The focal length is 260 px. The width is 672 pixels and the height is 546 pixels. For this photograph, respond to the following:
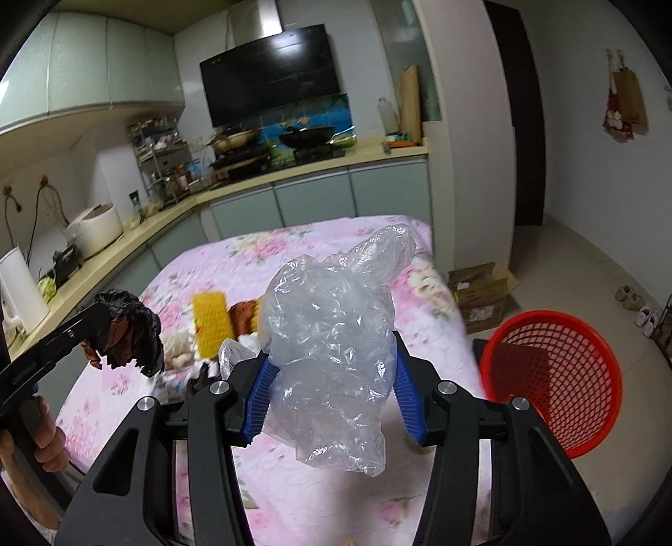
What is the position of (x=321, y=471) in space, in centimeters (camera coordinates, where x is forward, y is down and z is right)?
(16.6, 15.9, -1.0)

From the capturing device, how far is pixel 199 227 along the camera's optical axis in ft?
3.990

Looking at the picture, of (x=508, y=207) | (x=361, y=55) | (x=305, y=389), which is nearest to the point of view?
(x=305, y=389)

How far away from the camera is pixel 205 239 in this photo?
49.78 inches

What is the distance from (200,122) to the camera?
1392mm

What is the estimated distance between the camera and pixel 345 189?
1165mm

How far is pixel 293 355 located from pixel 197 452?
4.8cm

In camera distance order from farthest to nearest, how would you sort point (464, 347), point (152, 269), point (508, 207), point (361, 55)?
point (361, 55) > point (508, 207) > point (152, 269) > point (464, 347)

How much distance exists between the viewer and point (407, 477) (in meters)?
0.148

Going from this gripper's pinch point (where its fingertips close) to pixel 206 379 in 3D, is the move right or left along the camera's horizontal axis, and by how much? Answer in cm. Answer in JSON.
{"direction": "left", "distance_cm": 13.0}

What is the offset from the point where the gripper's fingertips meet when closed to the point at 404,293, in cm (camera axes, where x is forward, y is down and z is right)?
(20.9, -1.3, 9.4)

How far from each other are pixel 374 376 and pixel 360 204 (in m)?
1.185

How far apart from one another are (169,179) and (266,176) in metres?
0.646

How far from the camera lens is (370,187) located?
3.806 ft

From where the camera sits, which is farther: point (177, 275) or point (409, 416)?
point (177, 275)

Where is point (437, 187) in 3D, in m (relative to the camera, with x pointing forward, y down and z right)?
(1.070, -0.403, 0.473)

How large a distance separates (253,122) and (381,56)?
3.155 feet

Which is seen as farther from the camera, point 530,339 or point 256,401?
point 530,339

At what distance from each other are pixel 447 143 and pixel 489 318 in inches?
30.86

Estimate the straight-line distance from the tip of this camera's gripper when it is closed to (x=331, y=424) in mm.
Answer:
47

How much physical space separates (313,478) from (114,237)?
1318 millimetres

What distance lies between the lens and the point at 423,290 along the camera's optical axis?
339mm

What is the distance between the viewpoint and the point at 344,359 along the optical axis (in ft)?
0.275

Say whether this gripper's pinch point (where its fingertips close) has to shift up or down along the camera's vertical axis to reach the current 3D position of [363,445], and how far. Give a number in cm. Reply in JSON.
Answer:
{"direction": "down", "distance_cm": 3.1}

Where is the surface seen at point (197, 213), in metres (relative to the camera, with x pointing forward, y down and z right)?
(1.202, -0.327, -0.718)

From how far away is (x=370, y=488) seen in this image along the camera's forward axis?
0.481 feet
